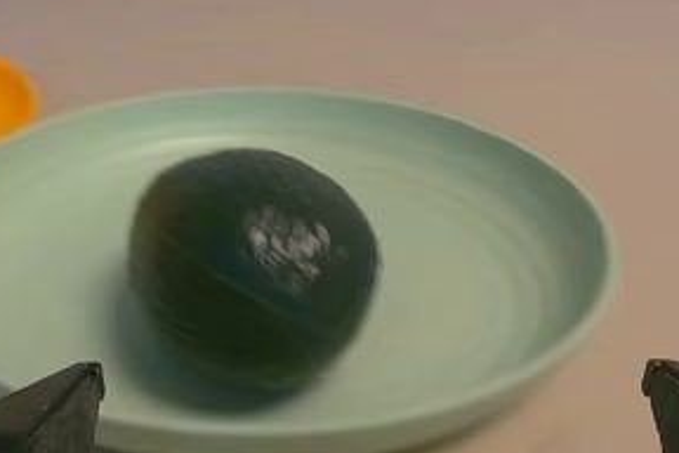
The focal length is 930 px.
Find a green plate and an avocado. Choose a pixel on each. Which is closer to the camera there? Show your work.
Green plate: at (503, 281), depth: about 24.8 cm
Avocado: at (251, 267), depth: about 18.9 cm
Comparison: 18.9 < 24.8
Closer: avocado
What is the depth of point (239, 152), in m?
0.208
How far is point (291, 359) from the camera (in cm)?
19.6
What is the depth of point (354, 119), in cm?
29.9
